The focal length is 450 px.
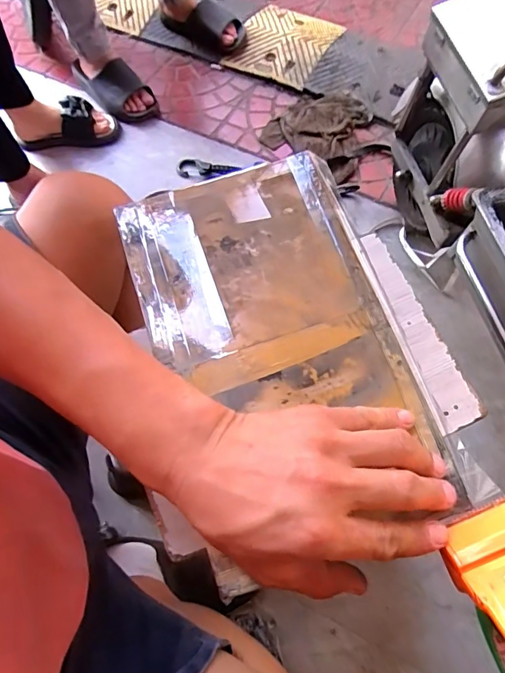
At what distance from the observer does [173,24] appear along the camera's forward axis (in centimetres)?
126.7

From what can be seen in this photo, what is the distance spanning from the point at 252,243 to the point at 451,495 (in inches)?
9.51

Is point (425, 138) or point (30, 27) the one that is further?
point (30, 27)

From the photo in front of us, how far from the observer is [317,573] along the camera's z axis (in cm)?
25.8

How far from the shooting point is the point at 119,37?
4.268 ft

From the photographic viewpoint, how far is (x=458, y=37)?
0.700 meters

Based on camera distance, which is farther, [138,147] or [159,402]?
[138,147]

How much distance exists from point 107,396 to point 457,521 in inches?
9.28

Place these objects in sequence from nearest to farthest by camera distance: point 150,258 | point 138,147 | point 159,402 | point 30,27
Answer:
point 159,402 → point 150,258 → point 138,147 → point 30,27

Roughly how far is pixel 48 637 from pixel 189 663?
0.134 m

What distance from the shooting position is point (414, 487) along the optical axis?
24.5 centimetres

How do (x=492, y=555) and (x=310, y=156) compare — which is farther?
(x=310, y=156)

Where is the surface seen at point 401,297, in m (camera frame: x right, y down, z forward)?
(0.155, -0.035, 0.465)

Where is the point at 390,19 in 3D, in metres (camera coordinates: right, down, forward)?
(0.406, -0.896, 1.368)

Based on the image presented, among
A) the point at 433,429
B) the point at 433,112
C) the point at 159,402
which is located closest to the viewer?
the point at 159,402

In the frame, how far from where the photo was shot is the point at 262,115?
1.157 metres

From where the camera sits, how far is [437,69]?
0.717 meters

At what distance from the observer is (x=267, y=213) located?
1.281 feet

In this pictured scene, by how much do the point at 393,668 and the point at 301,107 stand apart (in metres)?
1.185

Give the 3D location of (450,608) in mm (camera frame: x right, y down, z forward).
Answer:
(329, 456, 694)

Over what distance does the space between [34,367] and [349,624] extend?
68.7cm

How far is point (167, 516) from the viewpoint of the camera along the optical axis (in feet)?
1.310

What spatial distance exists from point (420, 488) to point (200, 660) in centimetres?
31.1
